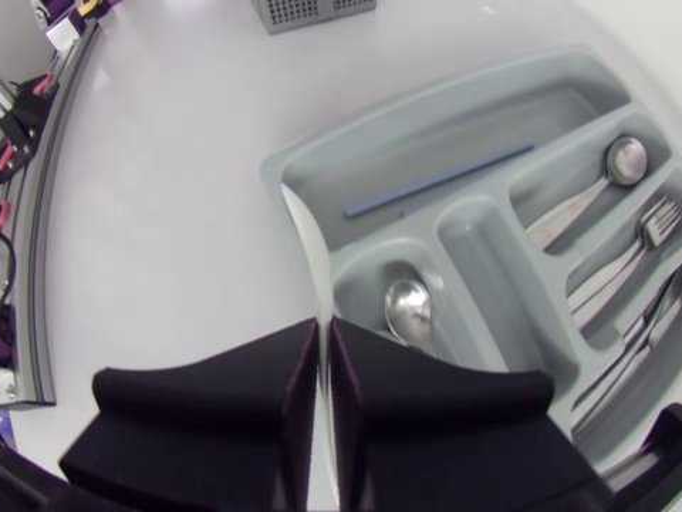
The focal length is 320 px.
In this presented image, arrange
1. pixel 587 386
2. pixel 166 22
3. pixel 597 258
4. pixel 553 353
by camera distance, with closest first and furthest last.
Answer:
pixel 587 386, pixel 553 353, pixel 597 258, pixel 166 22

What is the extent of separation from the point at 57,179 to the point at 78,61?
0.866 feet

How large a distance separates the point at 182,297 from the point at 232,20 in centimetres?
37.0

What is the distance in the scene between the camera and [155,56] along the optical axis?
0.324 metres

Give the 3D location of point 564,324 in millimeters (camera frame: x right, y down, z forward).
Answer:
(124, 40, 145)

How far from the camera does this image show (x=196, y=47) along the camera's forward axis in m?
0.317

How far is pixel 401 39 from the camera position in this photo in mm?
292

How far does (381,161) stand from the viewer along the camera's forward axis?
23.4 cm

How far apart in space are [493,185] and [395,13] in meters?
0.294

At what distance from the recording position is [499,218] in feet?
0.558

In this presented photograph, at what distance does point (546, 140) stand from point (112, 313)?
0.398 m

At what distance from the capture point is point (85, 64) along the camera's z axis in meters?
0.355

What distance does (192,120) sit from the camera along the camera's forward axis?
0.269 metres

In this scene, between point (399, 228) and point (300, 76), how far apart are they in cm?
20.2

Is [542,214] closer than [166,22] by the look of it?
Yes

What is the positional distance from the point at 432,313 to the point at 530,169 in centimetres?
11.0

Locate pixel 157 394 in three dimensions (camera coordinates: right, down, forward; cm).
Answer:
(-2.7, 2.1, 3.9)

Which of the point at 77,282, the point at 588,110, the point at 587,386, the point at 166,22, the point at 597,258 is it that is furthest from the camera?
the point at 166,22

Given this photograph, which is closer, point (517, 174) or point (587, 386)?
point (587, 386)

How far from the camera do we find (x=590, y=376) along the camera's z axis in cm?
13.3

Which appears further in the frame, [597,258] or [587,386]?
[597,258]

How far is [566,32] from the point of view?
307 millimetres

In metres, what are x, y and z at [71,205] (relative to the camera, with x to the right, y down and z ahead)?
(-0.283, -0.049, 0.250)
